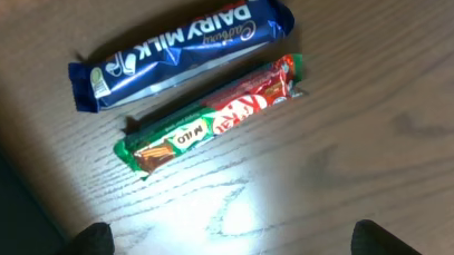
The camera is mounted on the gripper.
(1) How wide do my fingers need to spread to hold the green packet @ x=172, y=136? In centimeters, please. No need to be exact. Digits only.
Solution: 3
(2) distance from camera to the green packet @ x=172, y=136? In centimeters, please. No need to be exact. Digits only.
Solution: 24
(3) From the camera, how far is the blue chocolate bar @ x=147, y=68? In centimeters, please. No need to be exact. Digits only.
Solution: 22
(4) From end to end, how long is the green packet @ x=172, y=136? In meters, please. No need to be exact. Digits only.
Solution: 0.14
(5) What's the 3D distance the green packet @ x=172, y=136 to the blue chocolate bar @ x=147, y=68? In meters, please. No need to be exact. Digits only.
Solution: 0.05
